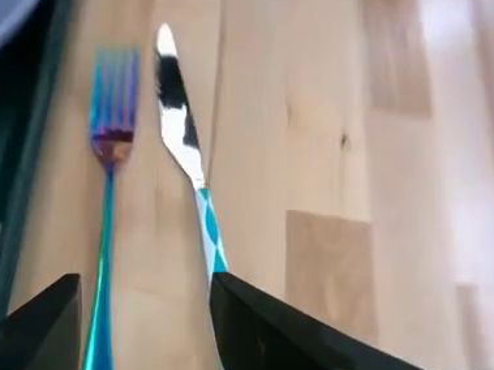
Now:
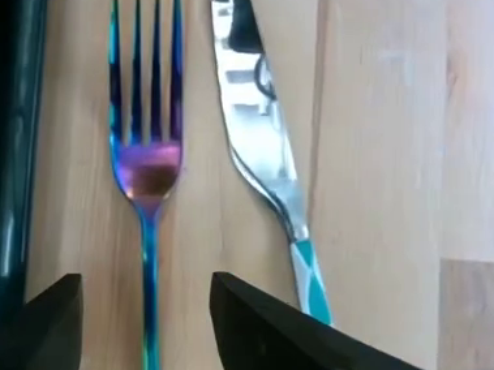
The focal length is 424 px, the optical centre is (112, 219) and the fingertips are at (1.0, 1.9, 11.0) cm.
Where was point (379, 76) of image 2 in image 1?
[249, 110]
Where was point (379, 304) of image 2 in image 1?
[249, 234]
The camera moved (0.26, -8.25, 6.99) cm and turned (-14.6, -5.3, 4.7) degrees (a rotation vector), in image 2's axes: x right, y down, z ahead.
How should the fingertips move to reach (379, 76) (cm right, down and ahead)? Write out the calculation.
Match in image 1: (249, 110)
Lens distortion: small
Corrected for the turn = (249, 110) rotated by (14.6, 5.3, -4.7) degrees = (297, -38)
Disparity in y = -38 - 76 = -114 px
Pixels from centre = -38 - 219 = -257 px
Depth = (focal length · move down - pixels from centre · move ahead) / disparity = (424 · (-8.25) - (-257) · 6.99) / (-114) = (-3498 - (-1796.43)) / (-114) = -1701.57 / (-114) = 14.9 cm
Right of the camera = (x - centre x) · depth / focal length = (379 - 112) · 14.9 / 424 = 9.4 cm
Down from the camera = (y - centre y) · depth / focal length = (76 - 219) · 14.9 / 424 = -5.0 cm
Offset = (right, down, depth) - fingertips = (9.4, -5.0, 14.9) - (1.0, 1.9, 11.0) = (8.4, -6.9, 3.9) cm
Between the fingers? no
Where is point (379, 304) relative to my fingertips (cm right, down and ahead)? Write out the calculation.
Match in image 1: (249, 234)
Lens distortion: small
Corrected for the turn = (249, 234) rotated by (14.6, 5.3, -4.7) degrees = (295, 109)
Disparity in y = 109 - 304 = -195 px
Pixels from centre = 109 - 219 = -110 px
Depth = (focal length · move down - pixels from centre · move ahead) / disparity = (424 · (-8.25) - (-110) · 6.99) / (-195) = (-3498 - (-768.9)) / (-195) = -2729.1 / (-195) = 14.0 cm
Right of the camera ≈ 9.0 cm
Down from the camera ≈ 2.8 cm
Offset = (right, down, depth) - fingertips = (9.0, 2.8, 14.0) - (1.0, 1.9, 11.0) = (8.0, 0.9, 3.0) cm
Between the fingers? no
